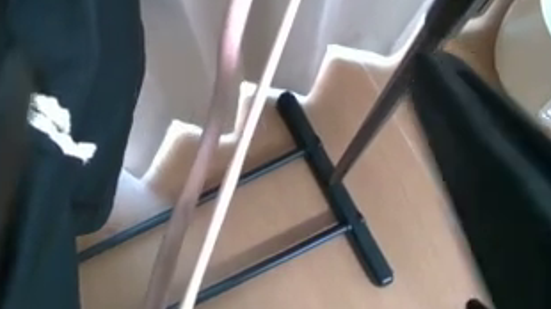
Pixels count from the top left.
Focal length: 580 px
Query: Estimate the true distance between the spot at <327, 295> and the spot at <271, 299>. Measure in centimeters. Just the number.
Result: 10.3
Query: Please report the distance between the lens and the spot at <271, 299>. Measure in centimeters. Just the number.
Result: 111.7
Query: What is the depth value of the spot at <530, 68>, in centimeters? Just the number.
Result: 107.2
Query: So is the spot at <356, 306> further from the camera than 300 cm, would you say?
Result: No.
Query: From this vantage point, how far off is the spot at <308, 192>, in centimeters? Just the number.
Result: 116.6
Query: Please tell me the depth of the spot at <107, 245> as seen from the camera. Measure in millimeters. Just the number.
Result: 1124
